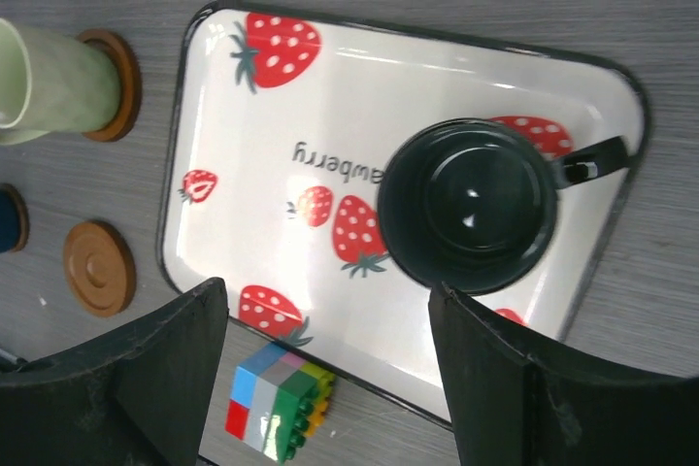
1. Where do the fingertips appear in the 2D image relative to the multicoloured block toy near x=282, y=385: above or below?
above
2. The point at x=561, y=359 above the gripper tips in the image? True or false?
false
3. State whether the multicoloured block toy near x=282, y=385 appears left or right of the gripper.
left
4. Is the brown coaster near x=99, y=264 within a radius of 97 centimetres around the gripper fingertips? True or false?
true
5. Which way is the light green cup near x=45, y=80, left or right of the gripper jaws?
left
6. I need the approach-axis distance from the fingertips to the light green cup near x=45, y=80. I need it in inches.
9.3 inches
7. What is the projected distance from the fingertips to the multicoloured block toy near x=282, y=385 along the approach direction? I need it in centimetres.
3.6 centimetres
